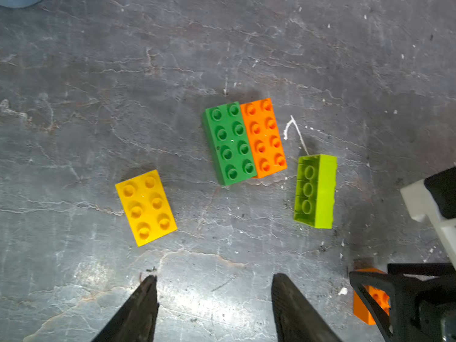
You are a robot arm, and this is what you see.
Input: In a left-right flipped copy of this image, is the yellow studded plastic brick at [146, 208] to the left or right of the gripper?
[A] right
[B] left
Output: [A] right
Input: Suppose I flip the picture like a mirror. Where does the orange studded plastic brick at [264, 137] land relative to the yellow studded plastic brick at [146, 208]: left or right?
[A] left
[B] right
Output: [A] left
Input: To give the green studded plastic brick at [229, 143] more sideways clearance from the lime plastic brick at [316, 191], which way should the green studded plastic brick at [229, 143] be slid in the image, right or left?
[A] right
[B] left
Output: [B] left
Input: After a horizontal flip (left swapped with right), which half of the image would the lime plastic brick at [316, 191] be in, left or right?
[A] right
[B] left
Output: [B] left
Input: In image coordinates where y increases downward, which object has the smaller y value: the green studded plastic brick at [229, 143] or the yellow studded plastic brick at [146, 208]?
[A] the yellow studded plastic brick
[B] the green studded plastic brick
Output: [B] the green studded plastic brick
